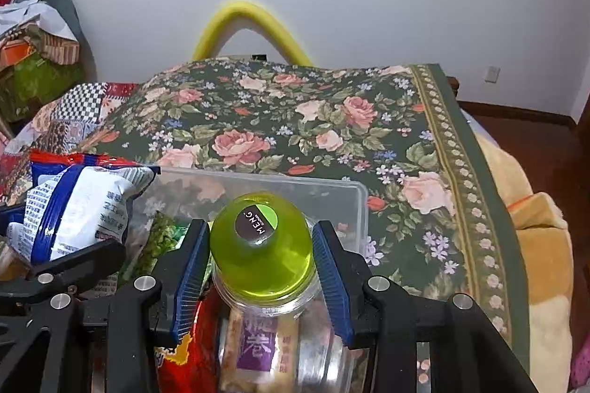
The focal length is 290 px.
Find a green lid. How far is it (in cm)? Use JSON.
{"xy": [260, 240], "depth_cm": 10.3}
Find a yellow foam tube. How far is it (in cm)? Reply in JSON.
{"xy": [237, 9], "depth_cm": 113.1}
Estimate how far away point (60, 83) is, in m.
1.222
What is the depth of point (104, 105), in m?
0.764
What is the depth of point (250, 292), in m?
0.112
